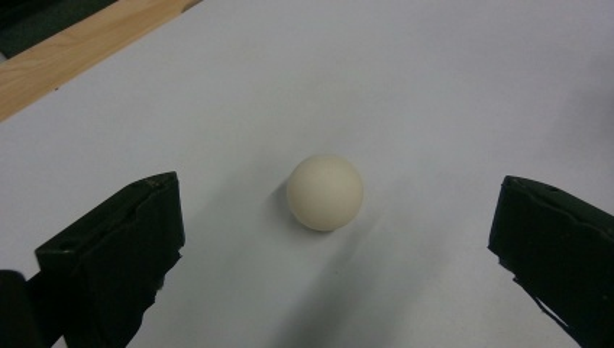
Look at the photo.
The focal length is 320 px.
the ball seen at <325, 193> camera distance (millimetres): 151
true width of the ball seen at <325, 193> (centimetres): 4.0
